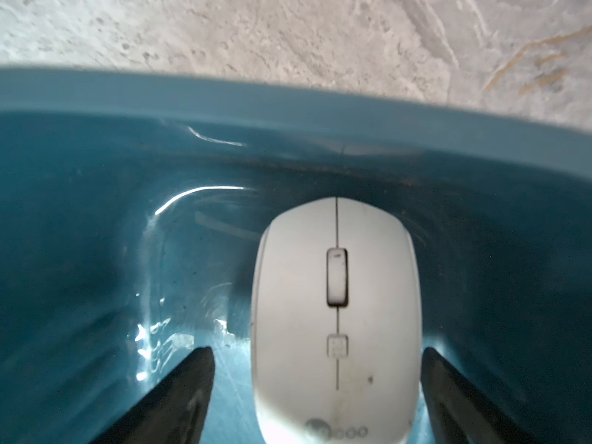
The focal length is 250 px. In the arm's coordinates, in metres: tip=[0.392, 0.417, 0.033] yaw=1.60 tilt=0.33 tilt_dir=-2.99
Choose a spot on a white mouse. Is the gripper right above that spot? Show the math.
White mouse: pixel (319, 255)
Where the gripper would land: (319, 360)
Error right in the image ≈ 0.000 m
Error up in the image ≈ 0.044 m
Image right, in the arm's axes = (cos(yaw), sin(yaw)) = (cos(1.60), sin(1.60)) = (-0.029, 1.000)
Image up, in the arm's axes = (-sin(yaw), cos(yaw)) = (-1.000, -0.029)
Move = error right × image right + error up × image up = 0.000 × (-0.029, 1.000) + 0.044 × (-1.000, -0.029) = (-0.044, -0.001) m
Goal = tip + move = (0.392, 0.417) + (-0.044, -0.001) = (0.348, 0.416) m
Length of the move = √((-0.044)² + (-0.001)²) = 0.044 m
Lined up (within 0.02 m)? 0.044 ≥ 0.02, so no
